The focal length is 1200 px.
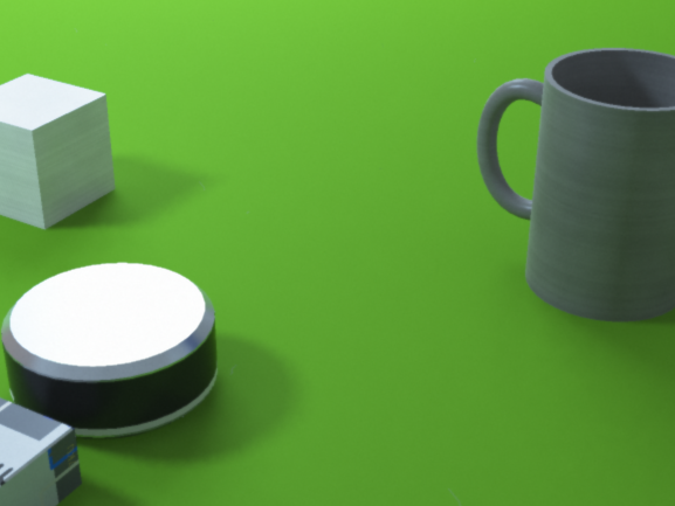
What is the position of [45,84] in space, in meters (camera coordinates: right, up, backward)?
(-0.156, 0.090, -0.645)

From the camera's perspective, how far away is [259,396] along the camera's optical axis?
49.4 cm

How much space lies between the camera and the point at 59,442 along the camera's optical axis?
427 mm

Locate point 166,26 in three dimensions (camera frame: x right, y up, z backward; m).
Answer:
(-0.127, 0.169, -0.898)

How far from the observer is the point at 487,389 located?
1.638 feet

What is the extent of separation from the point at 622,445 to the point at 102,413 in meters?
0.202

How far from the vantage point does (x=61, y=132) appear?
2.006ft

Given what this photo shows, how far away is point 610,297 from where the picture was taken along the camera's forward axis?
0.539 meters

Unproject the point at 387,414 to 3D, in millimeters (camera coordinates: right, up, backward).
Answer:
(20, -65, -484)

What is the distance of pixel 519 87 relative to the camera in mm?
559

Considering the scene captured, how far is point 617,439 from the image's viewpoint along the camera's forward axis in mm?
470

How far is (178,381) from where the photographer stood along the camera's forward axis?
1.532 feet

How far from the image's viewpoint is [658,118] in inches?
19.55
